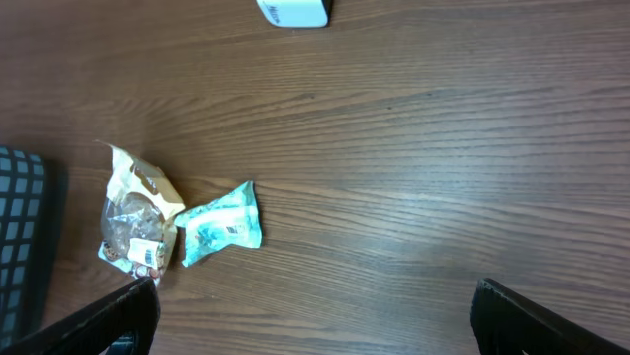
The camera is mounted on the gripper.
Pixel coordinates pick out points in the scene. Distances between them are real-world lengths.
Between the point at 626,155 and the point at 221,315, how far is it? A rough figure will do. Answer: Roughly 481 millimetres in a straight line.
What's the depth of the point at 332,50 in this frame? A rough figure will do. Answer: Estimated at 421 millimetres.
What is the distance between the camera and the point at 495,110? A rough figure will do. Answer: Somewhere near 344 millimetres.
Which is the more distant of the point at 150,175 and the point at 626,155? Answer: The point at 150,175 sits farther back.
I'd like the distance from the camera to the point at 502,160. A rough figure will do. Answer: The point at 502,160 sits about 336 millimetres away.
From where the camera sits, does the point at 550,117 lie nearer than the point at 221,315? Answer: Yes
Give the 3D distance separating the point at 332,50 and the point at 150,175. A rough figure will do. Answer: Roughly 295 millimetres.
